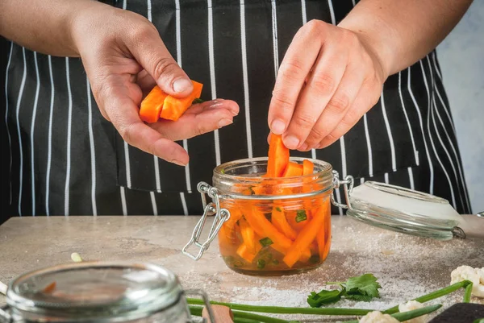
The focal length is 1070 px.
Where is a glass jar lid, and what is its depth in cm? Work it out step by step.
Location: (401, 210)
Edge pixels: (333, 199), (464, 233)
Size in pixels = sqrt((464 - 333)^2 + (233 - 199)^2) = 135 px
Actual size: about 11.9 cm
Distance = focal length * actual size / size in pixels = 1070 * 11.9 / 135 = 94.3 cm
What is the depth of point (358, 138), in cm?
112.7
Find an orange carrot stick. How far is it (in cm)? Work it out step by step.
Location: (305, 238)
Edge pixels: (286, 264), (325, 208)
Size in pixels = sqrt((325 - 286)^2 + (264 - 208)^2) = 68 px
Actual size: about 5.6 cm
Distance = focal length * actual size / size in pixels = 1070 * 5.6 / 68 = 88.1 cm
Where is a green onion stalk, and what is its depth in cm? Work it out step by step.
Location: (284, 309)
Edge pixels: (189, 303), (371, 311)
Size in pixels = sqrt((371 - 189)^2 + (311 - 303)^2) = 182 px
Actual size: about 13.4 cm
Distance = focal length * actual size / size in pixels = 1070 * 13.4 / 182 = 78.8 cm
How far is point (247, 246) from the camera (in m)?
0.87
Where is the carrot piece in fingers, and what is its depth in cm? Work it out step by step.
Location: (277, 156)
Edge pixels: (276, 176), (277, 134)
Size in pixels = sqrt((277 - 276)^2 + (176 - 134)^2) = 42 px
Actual size: about 3.5 cm
Distance = focal length * actual size / size in pixels = 1070 * 3.5 / 42 = 89.2 cm
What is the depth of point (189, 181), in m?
1.14
